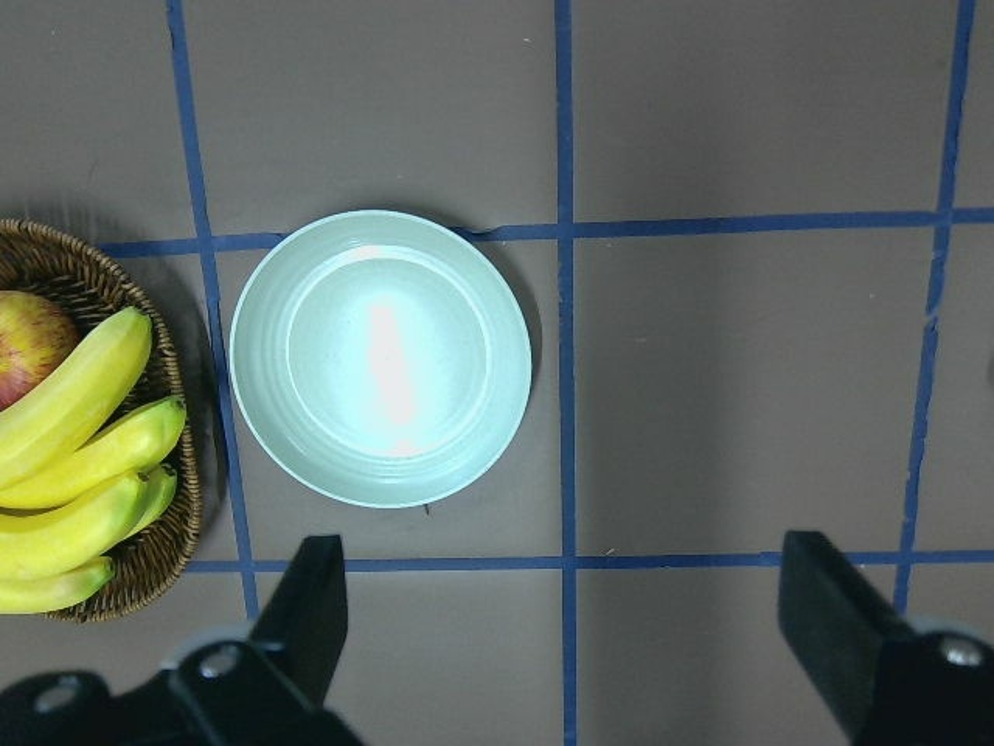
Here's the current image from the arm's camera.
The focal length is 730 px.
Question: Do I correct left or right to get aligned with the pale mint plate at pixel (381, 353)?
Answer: left

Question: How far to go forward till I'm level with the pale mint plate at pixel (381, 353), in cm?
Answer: 32.7 centimetres

